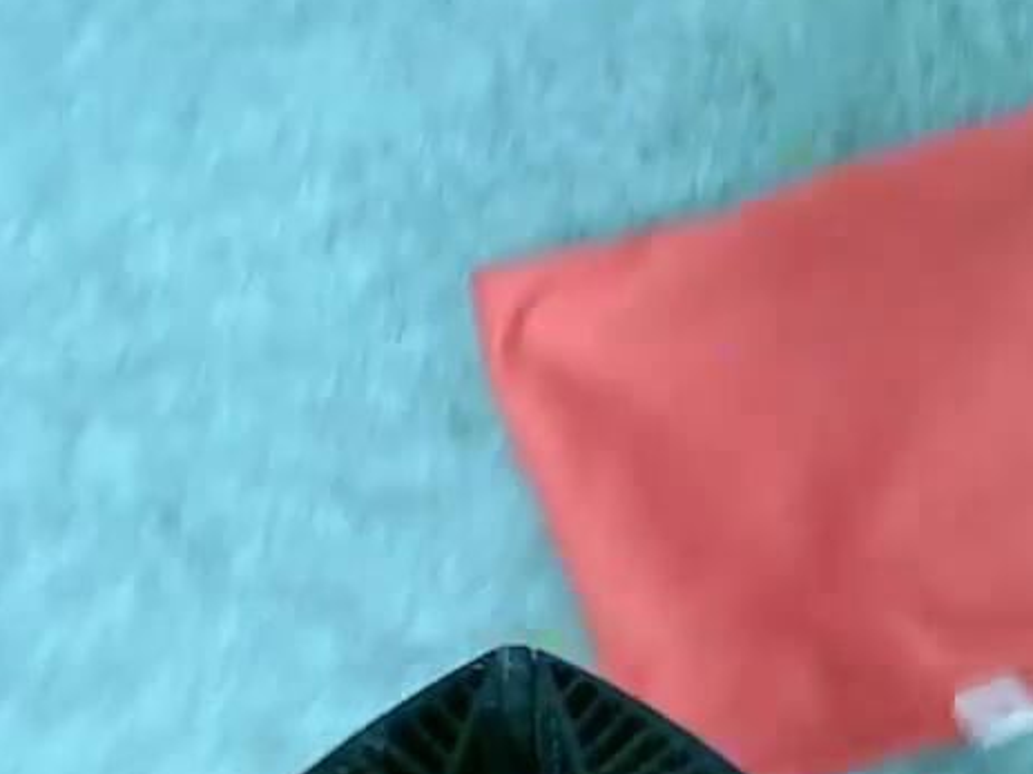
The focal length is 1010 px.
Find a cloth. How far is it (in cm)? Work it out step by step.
Position in the image: (873, 433)
Endpoints: (830, 171), (985, 684)
Apparent size = √((985 - 830)² + (684 - 171)²) = 536 px
True size ≈ 13.7 cm
Distance from the camera = focal length × true size / apparent size = 1010 × 13.7 / 536 = 25.8 cm
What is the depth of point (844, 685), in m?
0.264
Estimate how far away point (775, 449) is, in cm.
26.0
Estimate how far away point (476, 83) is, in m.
0.259
